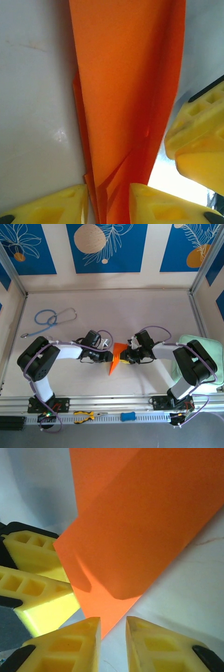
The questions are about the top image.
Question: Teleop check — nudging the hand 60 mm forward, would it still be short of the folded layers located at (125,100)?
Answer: no

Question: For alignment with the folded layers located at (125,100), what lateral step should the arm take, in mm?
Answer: 9 mm to the right

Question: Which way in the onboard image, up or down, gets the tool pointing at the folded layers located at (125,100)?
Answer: up

